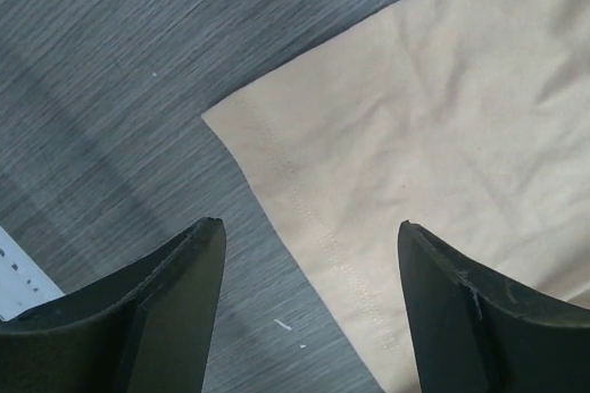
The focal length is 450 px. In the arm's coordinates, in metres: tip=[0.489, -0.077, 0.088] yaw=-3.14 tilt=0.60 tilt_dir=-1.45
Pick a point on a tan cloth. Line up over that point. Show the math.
Tan cloth: at (499, 110)
Where the gripper would land: (322, 174)
Error right in the picture ≈ 0.079 m
Error up in the picture ≈ 0.032 m
Picture right, in the arm's axes = (cos(yaw), sin(yaw)) = (cos(-3.14), sin(-3.14)) = (-1.000, -0.002)
Picture up, in the arm's axes = (-sin(yaw), cos(yaw)) = (0.002, -1.000)
Move = error right × picture right + error up × picture up = 0.079 × (-1.000, -0.002) + 0.032 × (0.002, -1.000) = (-0.079, -0.032) m
Goal = tip + move = (0.489, -0.077) + (-0.079, -0.032) = (0.410, -0.109) m
Length of the move = √((-0.079)² + (-0.032)²) = 0.085 m
Lined up before the move (within 0.02 m)? 0.085 ≥ 0.02, so no
